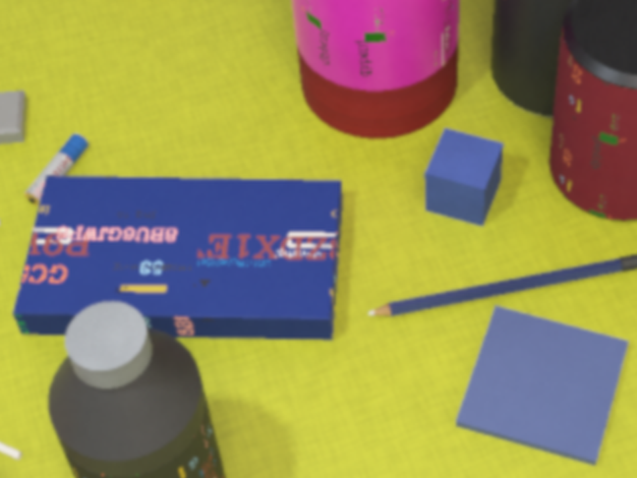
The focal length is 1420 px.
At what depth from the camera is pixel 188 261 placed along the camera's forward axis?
2.301 feet

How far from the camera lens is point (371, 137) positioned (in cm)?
76.4

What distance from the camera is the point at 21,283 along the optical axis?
700 millimetres

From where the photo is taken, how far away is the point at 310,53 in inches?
28.98

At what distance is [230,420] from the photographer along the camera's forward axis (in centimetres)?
67.2

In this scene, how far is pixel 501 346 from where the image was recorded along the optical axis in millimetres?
680

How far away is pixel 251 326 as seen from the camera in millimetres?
687

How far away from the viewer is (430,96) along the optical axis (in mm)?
750

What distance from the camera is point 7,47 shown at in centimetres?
82.1
